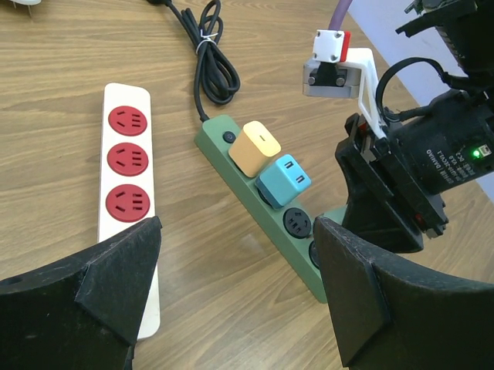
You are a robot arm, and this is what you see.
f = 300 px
Q: gripper aperture needed for the plug at (x=252, y=149)? Measure in centimetres. Reply in plain English.
A: For the plug at (x=252, y=149), the width is 5.0 centimeters.
Q: How far off is the plug at (x=252, y=149) from whoever took this picture? Measure in centimetres. Reply in plain English.
A: The distance between the camera and the plug at (x=252, y=149) comes out to 30.5 centimeters.
Q: How distant is the green power strip at (x=210, y=140) from the plug at (x=252, y=149)? Measure in centimetres. Reply in plain English.
A: The plug at (x=252, y=149) and the green power strip at (x=210, y=140) are 6.0 centimeters apart.
